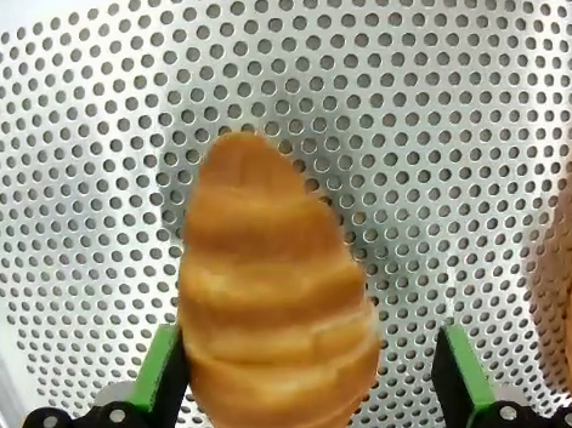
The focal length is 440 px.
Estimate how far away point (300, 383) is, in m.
0.122
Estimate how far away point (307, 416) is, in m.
0.128
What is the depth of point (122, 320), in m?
0.165
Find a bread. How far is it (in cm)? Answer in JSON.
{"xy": [277, 317], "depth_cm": 12.1}
